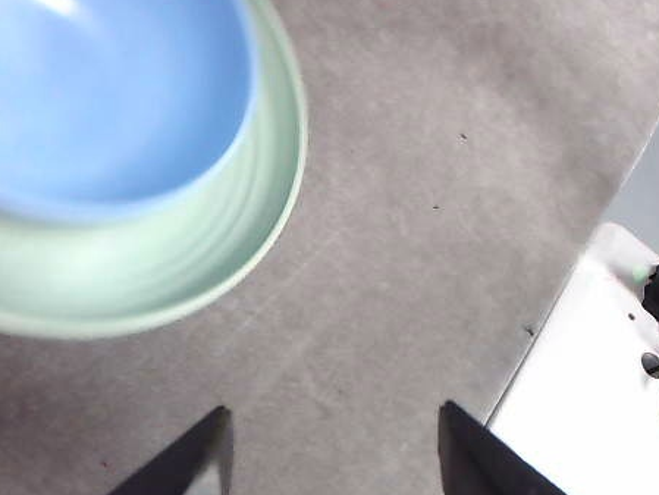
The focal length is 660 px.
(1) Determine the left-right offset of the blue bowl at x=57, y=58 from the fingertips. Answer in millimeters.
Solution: Left by 113mm.
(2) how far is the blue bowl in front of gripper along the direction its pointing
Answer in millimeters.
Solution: 176mm.
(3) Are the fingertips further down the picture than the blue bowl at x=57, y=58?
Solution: Yes.
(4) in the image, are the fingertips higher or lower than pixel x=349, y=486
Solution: Higher.
